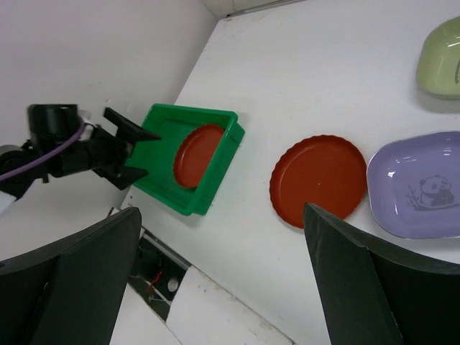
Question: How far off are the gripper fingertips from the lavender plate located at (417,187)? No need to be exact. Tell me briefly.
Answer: That's about 364 millimeters.

